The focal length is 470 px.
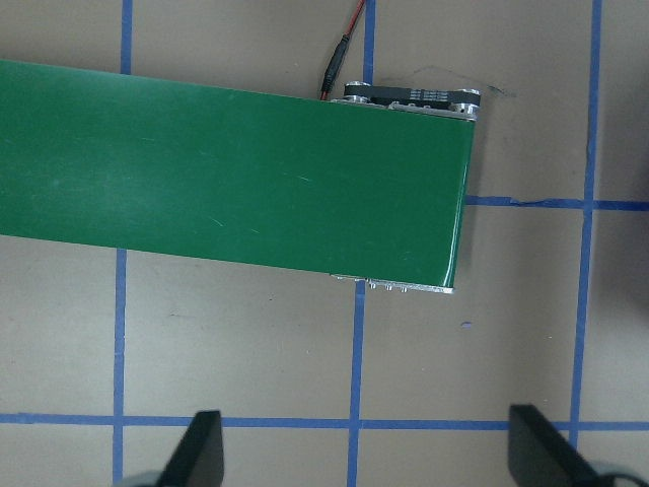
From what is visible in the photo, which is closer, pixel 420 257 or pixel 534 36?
pixel 420 257

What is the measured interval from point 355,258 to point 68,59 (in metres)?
0.349

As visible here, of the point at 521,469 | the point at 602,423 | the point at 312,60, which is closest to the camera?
the point at 521,469

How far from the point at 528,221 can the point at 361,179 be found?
20.3cm

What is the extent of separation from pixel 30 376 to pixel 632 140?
676mm

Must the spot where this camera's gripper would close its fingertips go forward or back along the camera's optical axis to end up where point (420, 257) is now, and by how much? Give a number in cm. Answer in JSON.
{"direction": "forward", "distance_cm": 26.0}

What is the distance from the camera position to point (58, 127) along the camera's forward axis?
1.329 ft

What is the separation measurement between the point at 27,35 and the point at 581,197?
591 millimetres

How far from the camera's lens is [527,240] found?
0.497m

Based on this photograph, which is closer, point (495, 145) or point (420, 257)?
point (420, 257)

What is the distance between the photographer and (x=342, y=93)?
480 mm

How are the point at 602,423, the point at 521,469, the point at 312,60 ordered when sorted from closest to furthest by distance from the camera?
the point at 521,469, the point at 312,60, the point at 602,423

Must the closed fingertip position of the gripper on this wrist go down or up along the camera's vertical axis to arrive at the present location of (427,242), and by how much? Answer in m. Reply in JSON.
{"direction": "up", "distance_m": 0.058}

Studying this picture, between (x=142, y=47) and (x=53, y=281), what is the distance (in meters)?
0.254

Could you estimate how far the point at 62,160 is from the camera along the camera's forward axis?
40.6cm

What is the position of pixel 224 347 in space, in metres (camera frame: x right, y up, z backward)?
(-0.110, -0.111, -0.488)

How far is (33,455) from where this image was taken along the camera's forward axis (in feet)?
1.586

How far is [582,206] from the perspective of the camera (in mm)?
498

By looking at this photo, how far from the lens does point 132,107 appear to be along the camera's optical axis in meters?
0.406

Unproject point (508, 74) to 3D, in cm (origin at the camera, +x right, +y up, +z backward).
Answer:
(18.5, 17.3, -48.7)

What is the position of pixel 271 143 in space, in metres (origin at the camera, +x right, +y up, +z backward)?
(-0.052, 0.085, -0.411)

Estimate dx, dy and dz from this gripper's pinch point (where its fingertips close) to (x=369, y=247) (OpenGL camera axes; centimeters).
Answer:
(2.4, 5.4, -25.7)

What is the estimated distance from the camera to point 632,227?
19.76 inches

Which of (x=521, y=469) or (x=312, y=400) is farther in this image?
(x=312, y=400)

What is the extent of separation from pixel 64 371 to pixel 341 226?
326 mm

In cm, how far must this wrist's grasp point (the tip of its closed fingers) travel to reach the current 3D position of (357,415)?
36.2

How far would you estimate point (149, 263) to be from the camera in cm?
47.9
